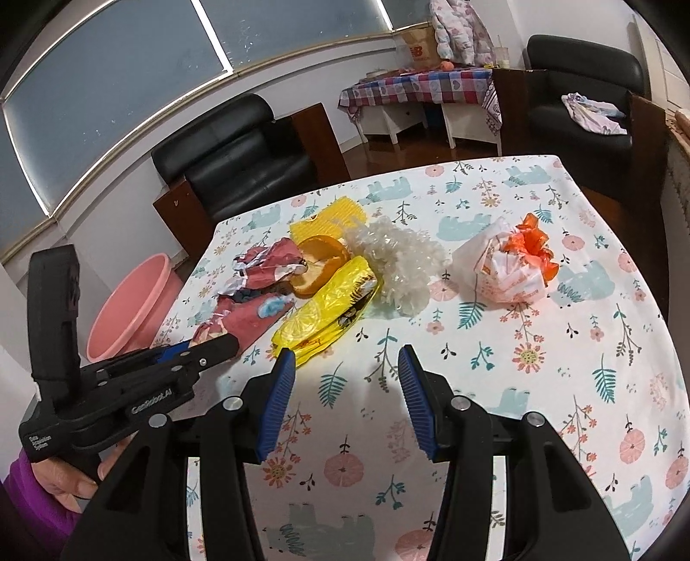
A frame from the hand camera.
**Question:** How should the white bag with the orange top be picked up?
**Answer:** Gently, by its gathered orange top

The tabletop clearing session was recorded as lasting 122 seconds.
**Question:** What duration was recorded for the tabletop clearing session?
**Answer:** 122 seconds

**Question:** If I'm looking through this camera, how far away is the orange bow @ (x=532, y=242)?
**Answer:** About 13.5 centimetres.

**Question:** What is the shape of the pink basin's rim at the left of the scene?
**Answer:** Rounded

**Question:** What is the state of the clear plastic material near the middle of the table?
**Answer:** Crumpled

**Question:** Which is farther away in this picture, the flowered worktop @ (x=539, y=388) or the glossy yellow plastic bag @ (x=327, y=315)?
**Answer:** The glossy yellow plastic bag.

